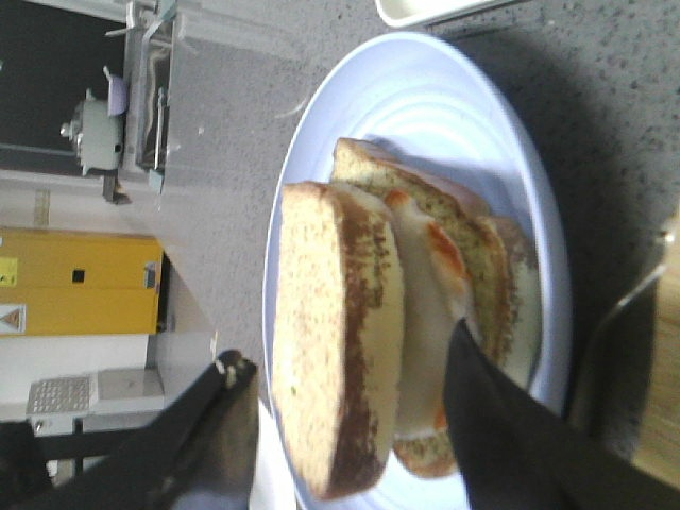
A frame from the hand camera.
- estimated depth of point column 658, row 230: 5.5 inches
- spatial distance point column 398, row 390 to point column 464, row 389: 2.1 inches
- point column 398, row 390 observed depth: 5.9 inches
- point column 551, row 387 camera range: 5.5 inches
- 3D distance between point column 89, row 471 and point column 658, row 230: 5.5 inches
- est. distance point column 551, row 387 to point column 592, row 245: 1.7 inches
